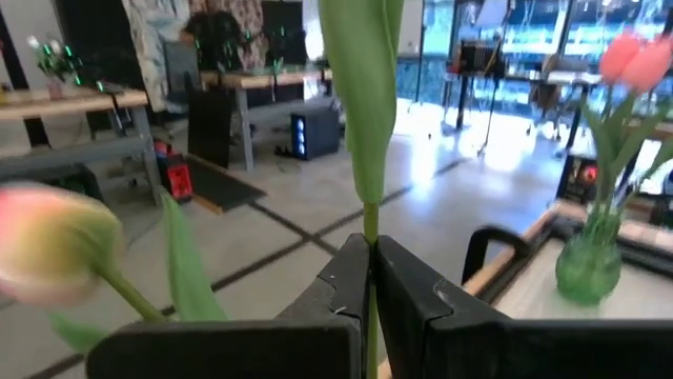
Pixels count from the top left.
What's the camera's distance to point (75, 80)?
2.34 m
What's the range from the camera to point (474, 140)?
4.27 m
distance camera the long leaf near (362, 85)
0.09 m
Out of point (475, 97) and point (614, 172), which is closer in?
point (614, 172)
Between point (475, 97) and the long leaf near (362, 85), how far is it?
4.98 m
